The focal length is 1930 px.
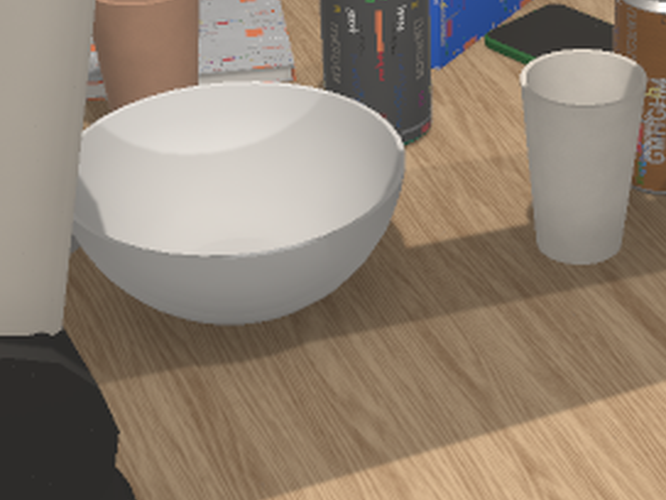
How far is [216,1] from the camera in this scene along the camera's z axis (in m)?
1.336

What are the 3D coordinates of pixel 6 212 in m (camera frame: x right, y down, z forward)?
(-0.123, -0.014, 0.729)

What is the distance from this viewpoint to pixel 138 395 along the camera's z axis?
38.48 inches

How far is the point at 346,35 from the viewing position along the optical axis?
3.727 feet

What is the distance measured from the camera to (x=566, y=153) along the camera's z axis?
3.336ft

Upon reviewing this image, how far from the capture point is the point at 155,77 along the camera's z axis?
3.782 feet

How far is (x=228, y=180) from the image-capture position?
110.6cm

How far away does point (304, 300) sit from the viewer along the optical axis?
99.1 centimetres

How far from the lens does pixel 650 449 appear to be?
0.923 meters

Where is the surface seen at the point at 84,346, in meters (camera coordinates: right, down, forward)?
(-0.131, 0.051, 1.016)

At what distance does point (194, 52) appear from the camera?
116.6 cm
